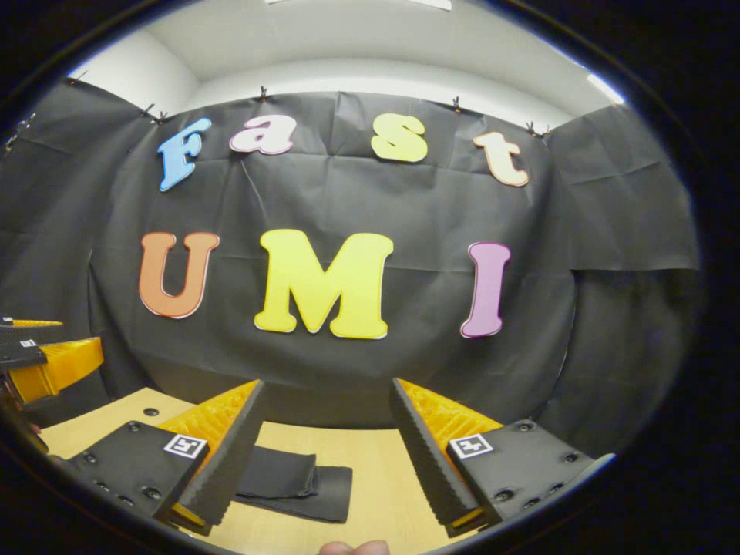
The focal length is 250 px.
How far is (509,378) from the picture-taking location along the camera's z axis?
681 mm

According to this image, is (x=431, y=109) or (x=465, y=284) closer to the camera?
(x=465, y=284)

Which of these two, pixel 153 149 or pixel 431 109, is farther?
pixel 431 109

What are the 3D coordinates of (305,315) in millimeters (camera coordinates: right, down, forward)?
(-165, 113, 616)

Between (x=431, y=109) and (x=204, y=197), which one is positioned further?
(x=431, y=109)

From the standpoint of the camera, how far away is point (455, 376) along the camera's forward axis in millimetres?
663

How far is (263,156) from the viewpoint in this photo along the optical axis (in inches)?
26.13

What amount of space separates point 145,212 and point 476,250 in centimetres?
106.8

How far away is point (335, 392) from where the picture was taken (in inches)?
23.68

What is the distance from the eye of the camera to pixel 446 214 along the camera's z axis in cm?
72.1

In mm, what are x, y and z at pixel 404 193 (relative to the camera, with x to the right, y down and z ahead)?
(112, -289, 716)

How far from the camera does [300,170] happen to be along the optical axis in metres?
0.68

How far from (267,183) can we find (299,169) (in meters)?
0.11

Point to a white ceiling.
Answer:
(374,47)

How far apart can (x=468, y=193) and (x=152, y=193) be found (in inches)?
41.74

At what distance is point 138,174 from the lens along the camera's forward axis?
1.583 feet

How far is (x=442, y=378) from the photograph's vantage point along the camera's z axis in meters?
0.66

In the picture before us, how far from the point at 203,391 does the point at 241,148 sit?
36.27 inches
